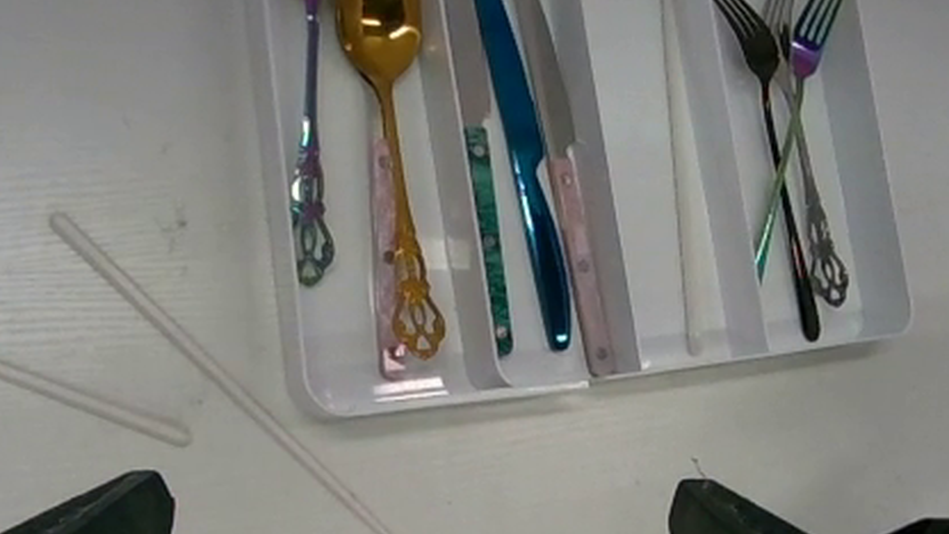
To drag a cursor across this photo from the pale stick at x=65, y=229 to the gold spoon at x=379, y=7, which way would you move the mouse, left or right?
[A] right [B] left
=> [A] right
If the arm slides the pale stick at x=65, y=229 to the right in the image, does that move it toward or away from the gold spoon at x=379, y=7?
[A] toward [B] away from
=> [A] toward
In top-left-origin pixel coordinates, would checking whether the y of the pale stick at x=65, y=229 is below the y of the blue knife at x=505, y=65 numerically return true?
[A] no [B] yes
=> [A] no
